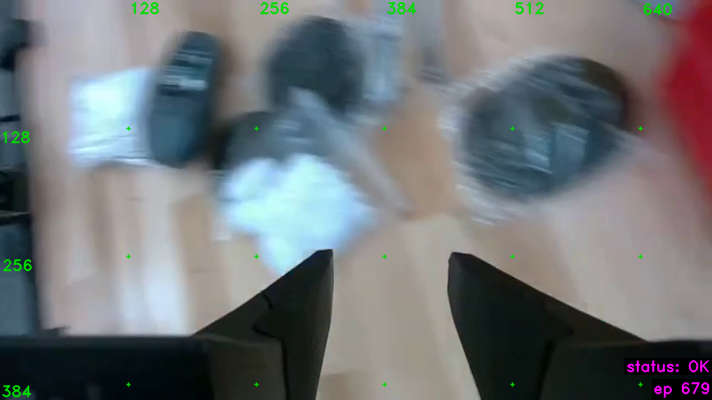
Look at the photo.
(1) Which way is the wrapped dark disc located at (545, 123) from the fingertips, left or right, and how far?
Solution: For the wrapped dark disc located at (545, 123): 9.8cm to the right.
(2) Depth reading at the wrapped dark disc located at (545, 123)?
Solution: I'd say 20.9cm.
